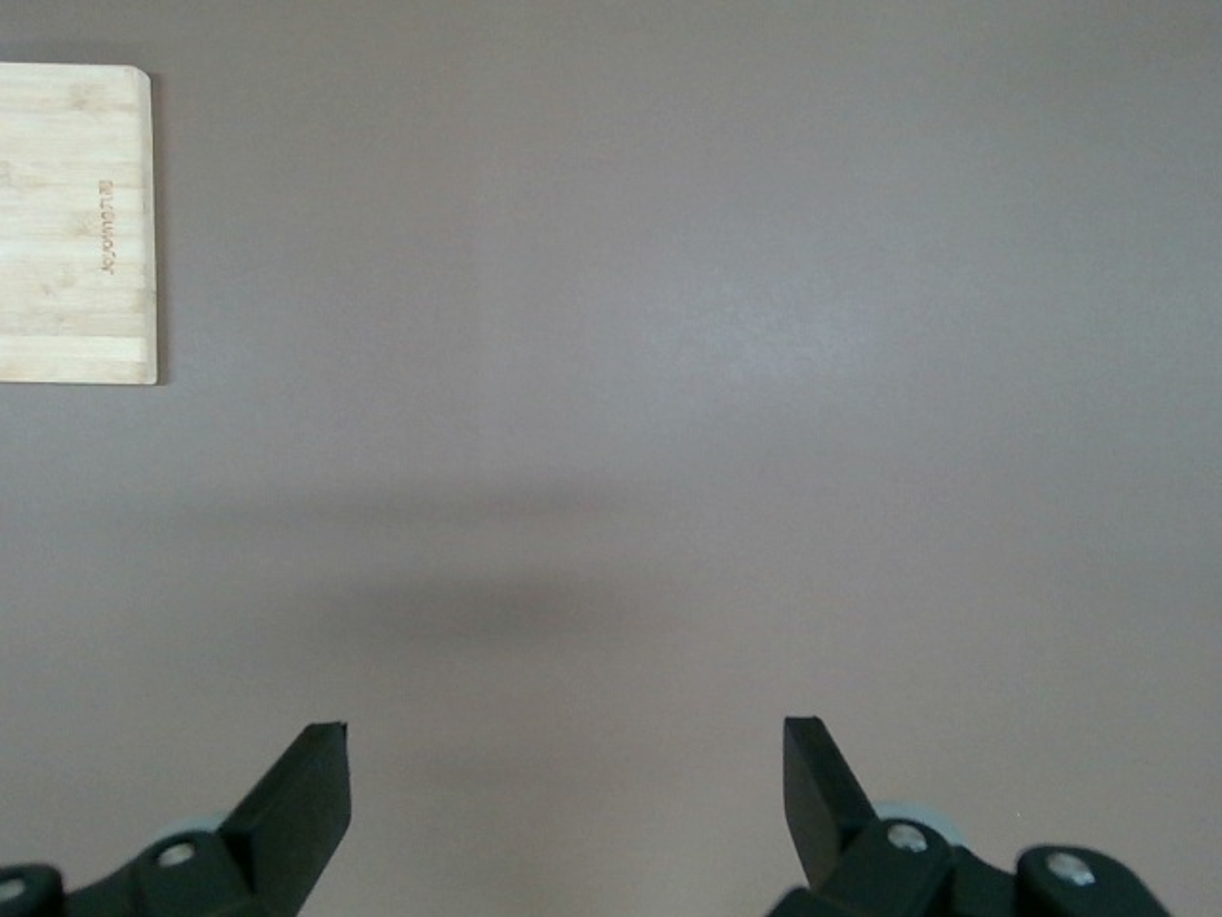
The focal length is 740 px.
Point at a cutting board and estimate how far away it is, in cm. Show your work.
Location: (79, 266)
Endpoints: (78, 65), (78, 381)
Apparent span = 381 - 65 = 316 px
Real span ≈ 23.4 cm
Depth = focal length × real span / apparent span = 740 × 23.4 / 316 = 54.8 cm
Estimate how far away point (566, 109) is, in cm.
55.4
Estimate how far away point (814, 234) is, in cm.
55.8
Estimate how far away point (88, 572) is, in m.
0.59
